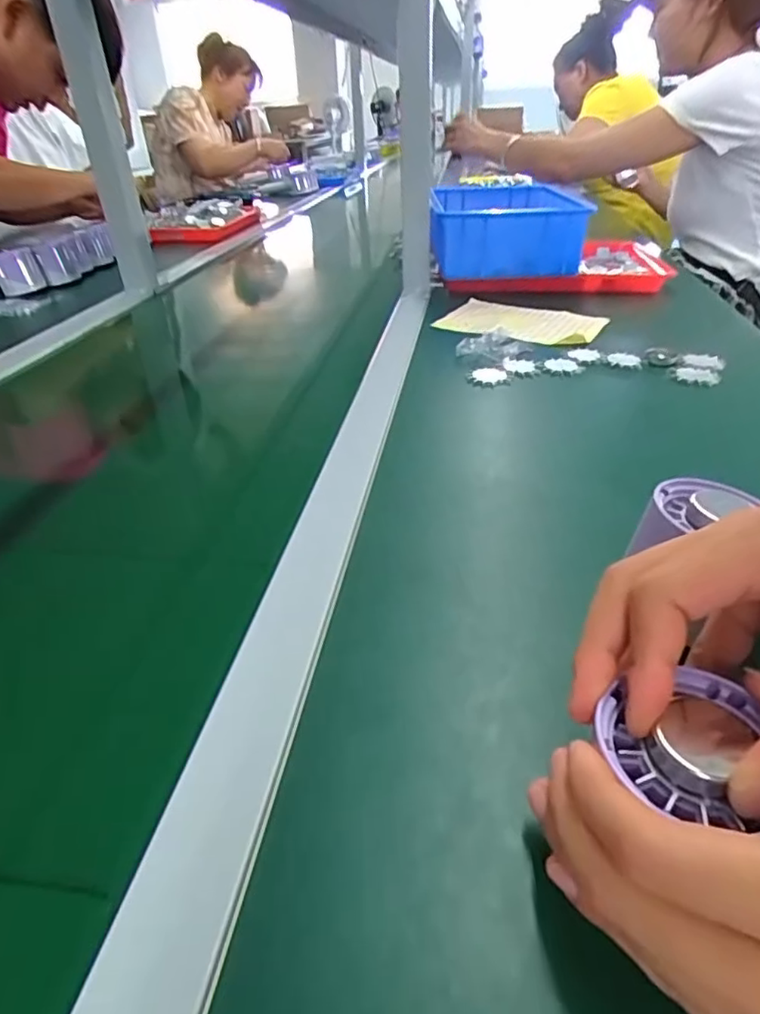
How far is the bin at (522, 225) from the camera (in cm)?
88.9
